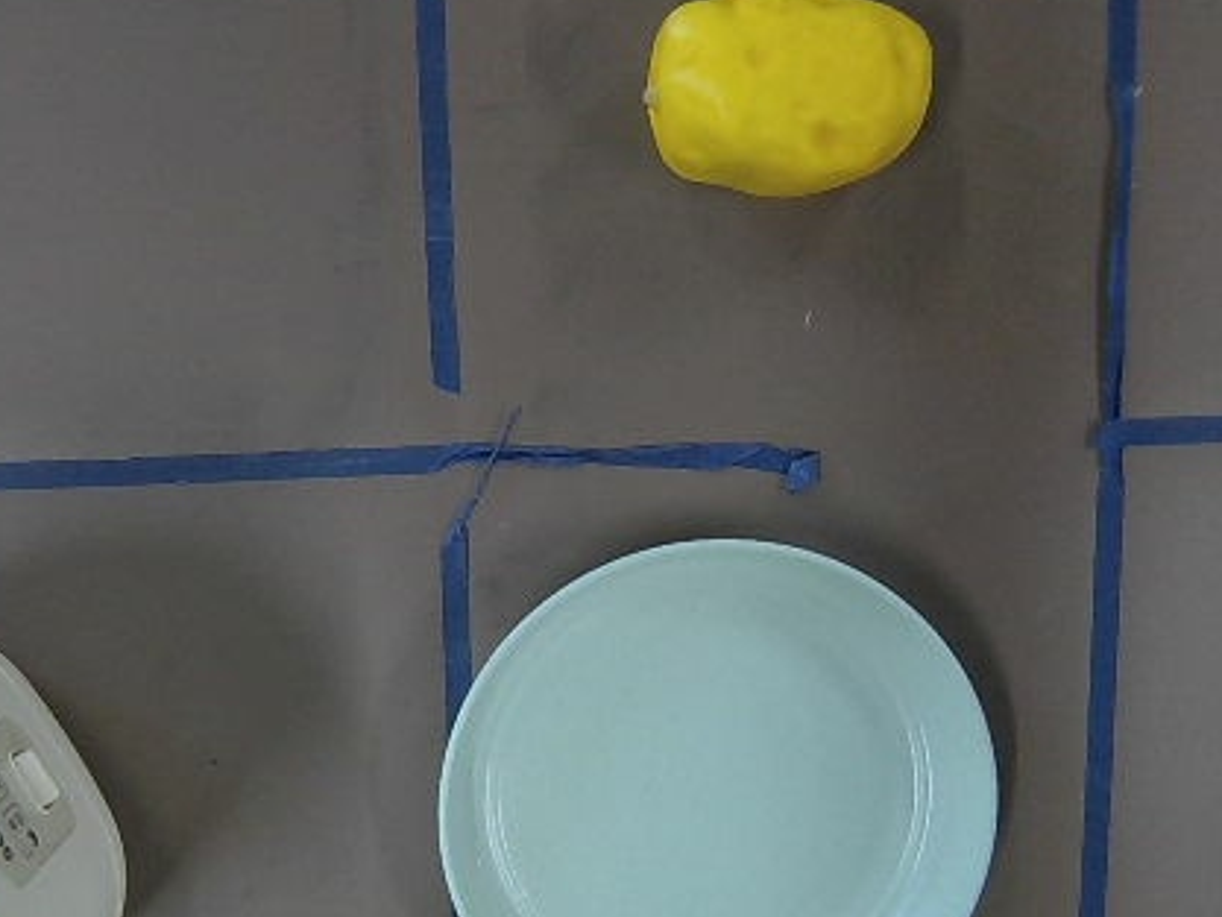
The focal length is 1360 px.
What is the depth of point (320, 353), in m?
0.486
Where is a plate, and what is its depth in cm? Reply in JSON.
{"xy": [719, 804], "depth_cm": 50.3}
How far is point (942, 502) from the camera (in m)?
0.495
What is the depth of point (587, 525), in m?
0.496
